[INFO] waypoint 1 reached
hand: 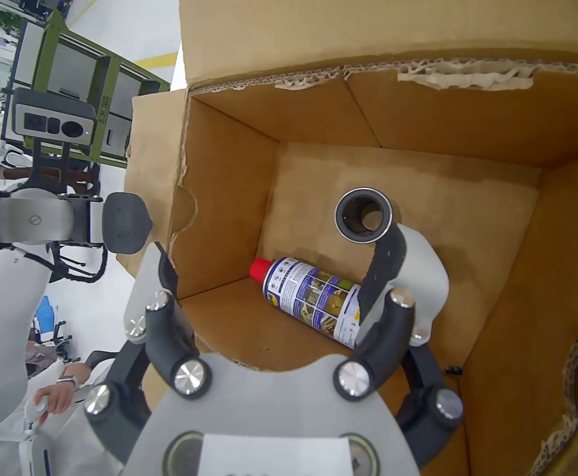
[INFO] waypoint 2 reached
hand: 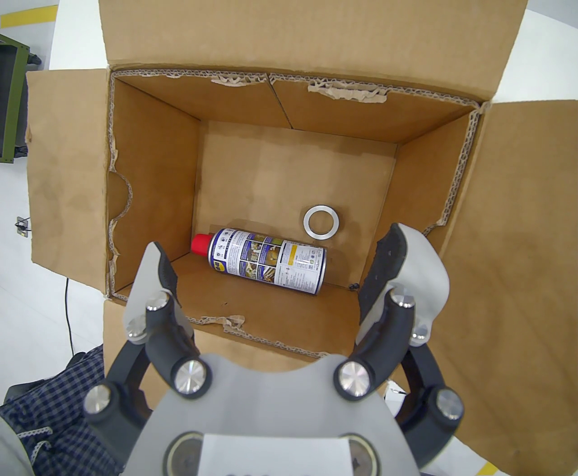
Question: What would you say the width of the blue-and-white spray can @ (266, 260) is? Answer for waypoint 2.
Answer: 62 millimetres wide.

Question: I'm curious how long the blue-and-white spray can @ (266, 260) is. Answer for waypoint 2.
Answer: I'd put the blue-and-white spray can @ (266, 260) at 190 millimetres.

